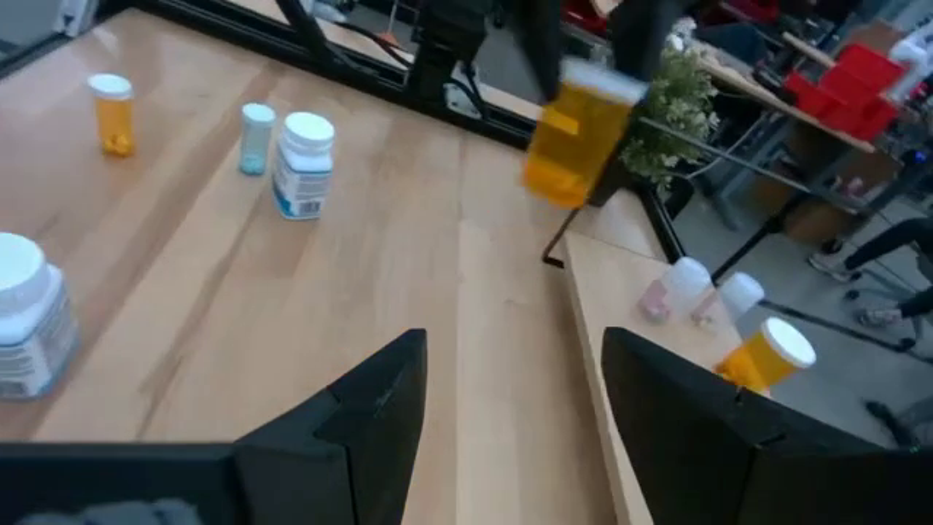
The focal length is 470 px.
Which vertical line of a 3x3 composition grid lies closer to the small orange pill bottle at (111,88): right or left? left
If this photo were rotated a quarter turn clockwise, which part would the small orange pill bottle at (111,88) end up in, top or bottom? top
Dragging both straight at the camera, does the small orange pill bottle at (111,88) reach it after the orange medicine bottle at (585,118)? yes
